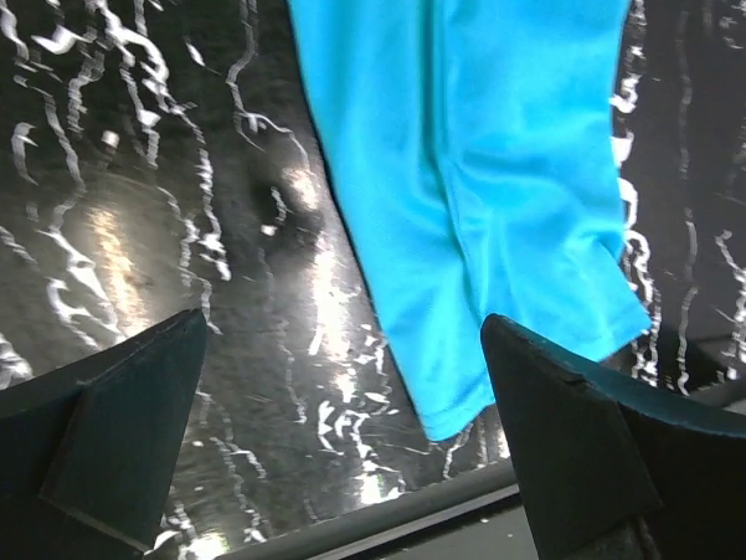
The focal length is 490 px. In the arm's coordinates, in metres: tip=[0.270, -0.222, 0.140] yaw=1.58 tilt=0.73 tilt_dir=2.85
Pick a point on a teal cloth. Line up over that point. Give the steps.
Teal cloth: pixel (461, 78)
Where the gripper would land: (286, 259)
Offset right in the picture ~ 0.092 m
Offset up in the picture ~ 0.100 m
Picture right, in the arm's axes = (cos(yaw), sin(yaw)) = (cos(1.58), sin(1.58)) = (-0.009, 1.000)
Picture up, in the arm's axes = (-sin(yaw), cos(yaw)) = (-1.000, -0.009)
Move = offset right * picture right + offset up * picture up = 0.092 * (-0.009, 1.000) + 0.100 * (-1.000, -0.009) = (-0.101, 0.091) m
Target = tip + move = (0.270, -0.222) + (-0.101, 0.091) = (0.169, -0.131) m
Length of the move = sqrt((-0.101)**2 + 0.091**2) = 0.136 m
Lined up already (within 0.02 m)? 0.136 >= 0.02, so no
